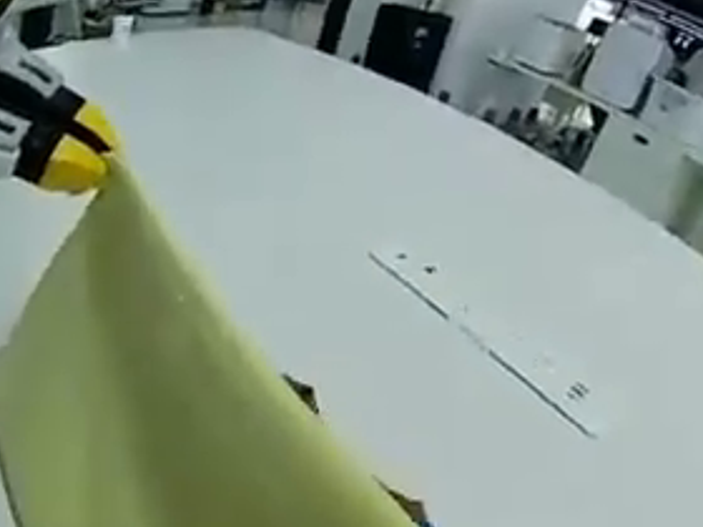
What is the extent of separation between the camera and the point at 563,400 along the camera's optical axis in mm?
404

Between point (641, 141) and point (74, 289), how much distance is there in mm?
2298

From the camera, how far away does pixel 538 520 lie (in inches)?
11.72

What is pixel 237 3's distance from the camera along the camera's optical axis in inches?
235.08

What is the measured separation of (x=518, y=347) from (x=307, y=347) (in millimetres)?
191

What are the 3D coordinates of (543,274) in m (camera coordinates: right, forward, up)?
(0.221, 0.588, -0.009)

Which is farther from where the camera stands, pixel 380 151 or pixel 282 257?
pixel 380 151

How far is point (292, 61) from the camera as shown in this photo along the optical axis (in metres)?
1.373

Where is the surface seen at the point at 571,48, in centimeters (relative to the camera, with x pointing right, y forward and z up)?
(99.6, 237.3, 114.0)

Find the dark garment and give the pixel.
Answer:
[397, 498]

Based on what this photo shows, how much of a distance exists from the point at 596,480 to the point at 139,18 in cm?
656.4

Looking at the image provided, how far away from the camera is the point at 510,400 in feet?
1.298

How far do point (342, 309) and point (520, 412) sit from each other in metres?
0.176

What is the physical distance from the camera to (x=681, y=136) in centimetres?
194.5

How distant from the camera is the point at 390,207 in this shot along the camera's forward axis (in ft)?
2.174

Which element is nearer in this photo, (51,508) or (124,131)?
(51,508)

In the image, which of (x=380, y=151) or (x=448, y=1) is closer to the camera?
(x=380, y=151)

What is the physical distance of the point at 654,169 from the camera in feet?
6.543
